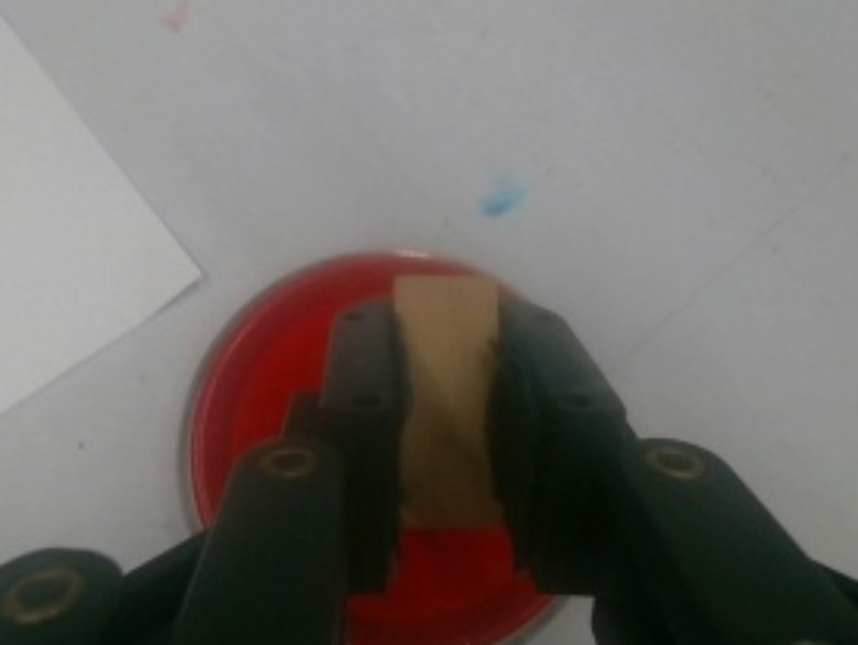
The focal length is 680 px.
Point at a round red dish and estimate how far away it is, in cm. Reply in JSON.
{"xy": [458, 602], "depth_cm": 11.6}
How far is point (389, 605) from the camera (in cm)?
11.6
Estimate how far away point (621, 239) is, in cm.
16.1
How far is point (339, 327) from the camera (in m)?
0.096
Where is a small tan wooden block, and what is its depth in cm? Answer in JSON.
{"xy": [446, 305], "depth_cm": 9.9}
